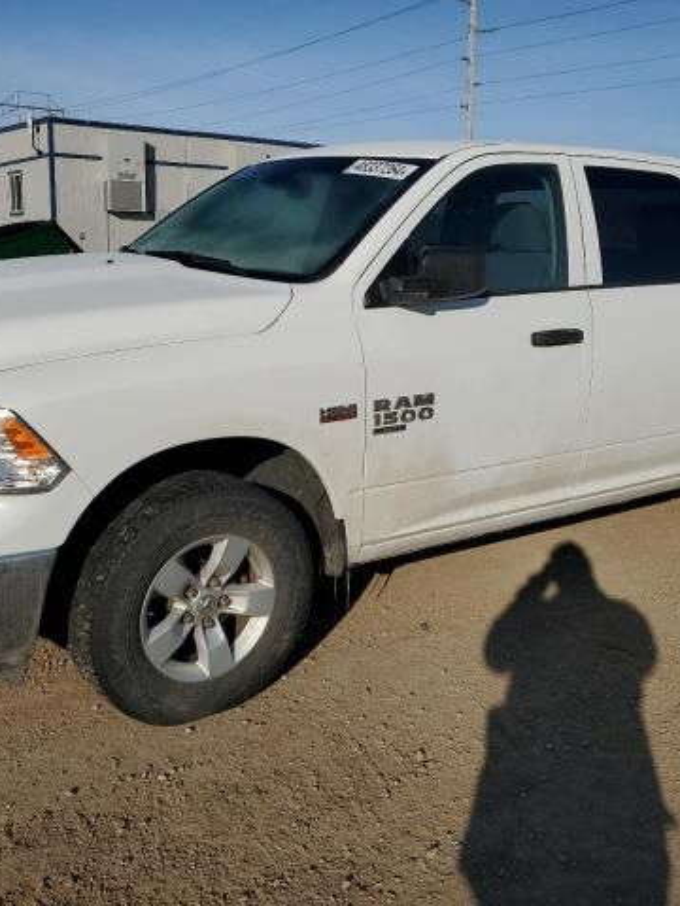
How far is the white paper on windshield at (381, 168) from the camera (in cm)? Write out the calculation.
Opposite edges: (350, 165), (413, 173)
Real size ~ 25.8 cm
Apparent size = sqrt((413 - 350)**2 + (173 - 165)**2) = 64 px
Focal length ~ 910 px
Depth = focal length * real size / apparent size = 910 * 25.8 / 64 = 366.8 cm
